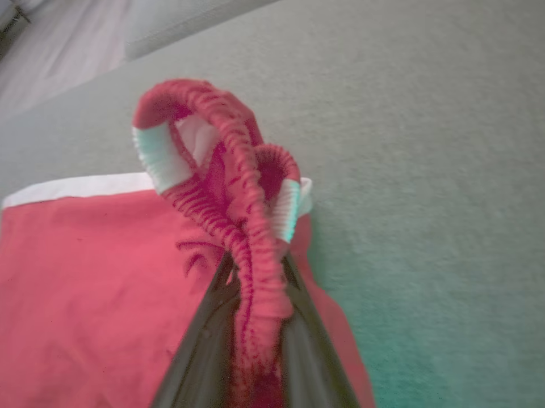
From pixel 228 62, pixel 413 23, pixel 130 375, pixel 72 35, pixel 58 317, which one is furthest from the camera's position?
pixel 72 35

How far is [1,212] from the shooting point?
0.764 ft

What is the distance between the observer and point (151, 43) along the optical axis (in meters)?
0.463

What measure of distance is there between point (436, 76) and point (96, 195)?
0.237 m

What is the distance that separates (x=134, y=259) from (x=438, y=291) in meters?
0.160

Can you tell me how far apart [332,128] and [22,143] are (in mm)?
341

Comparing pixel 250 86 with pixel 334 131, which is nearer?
pixel 334 131

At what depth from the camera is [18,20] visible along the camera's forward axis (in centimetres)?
235.7

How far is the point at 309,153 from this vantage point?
17.5 cm

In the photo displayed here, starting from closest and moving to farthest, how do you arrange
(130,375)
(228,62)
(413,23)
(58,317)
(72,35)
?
1. (130,375)
2. (58,317)
3. (413,23)
4. (228,62)
5. (72,35)

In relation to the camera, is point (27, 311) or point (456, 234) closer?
point (456, 234)

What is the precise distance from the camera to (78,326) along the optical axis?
140 mm

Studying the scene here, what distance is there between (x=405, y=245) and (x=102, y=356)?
6.28 inches

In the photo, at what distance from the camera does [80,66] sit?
1372mm

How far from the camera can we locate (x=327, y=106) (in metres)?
0.190

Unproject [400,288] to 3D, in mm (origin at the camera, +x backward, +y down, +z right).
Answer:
(-128, 39, 58)

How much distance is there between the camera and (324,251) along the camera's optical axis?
0.470 ft

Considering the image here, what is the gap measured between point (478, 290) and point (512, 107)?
105 mm

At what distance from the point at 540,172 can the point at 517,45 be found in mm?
95

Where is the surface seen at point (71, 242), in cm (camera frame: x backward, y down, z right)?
(-18.2, 2.7, -14.0)

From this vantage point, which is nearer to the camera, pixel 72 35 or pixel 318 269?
pixel 318 269

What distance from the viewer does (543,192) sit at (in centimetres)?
13.3

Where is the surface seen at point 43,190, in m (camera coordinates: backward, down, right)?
(-0.218, -0.012, -0.190)
